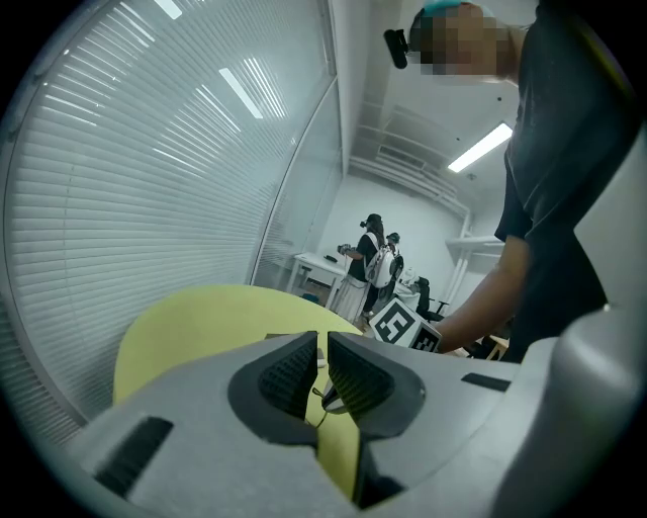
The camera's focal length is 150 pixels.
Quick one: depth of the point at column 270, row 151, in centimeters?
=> 68.9
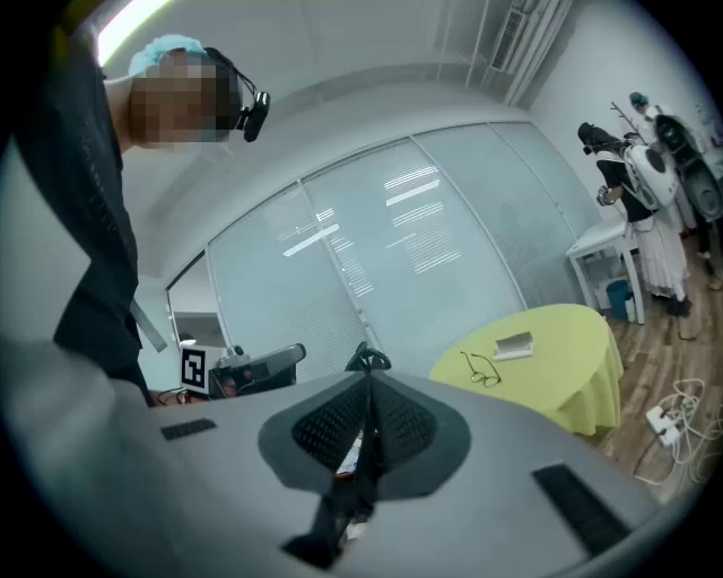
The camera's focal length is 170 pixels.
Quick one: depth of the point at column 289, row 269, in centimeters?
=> 116.9
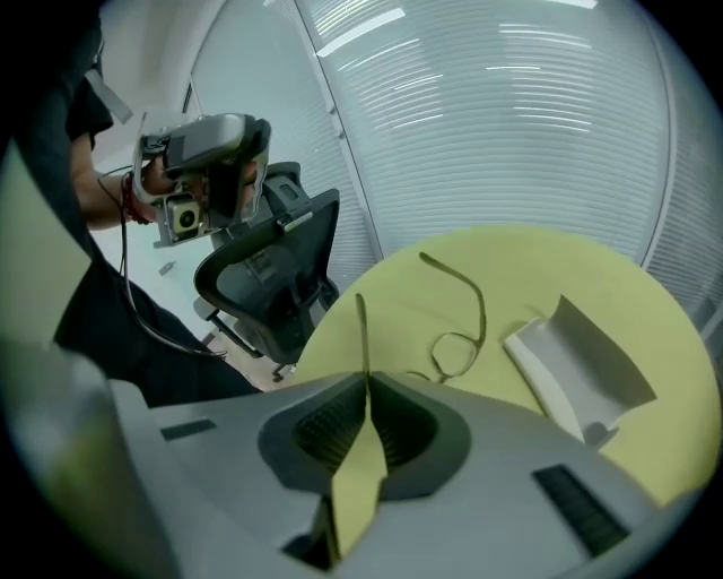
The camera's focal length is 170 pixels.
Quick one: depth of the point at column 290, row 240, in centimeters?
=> 47.0
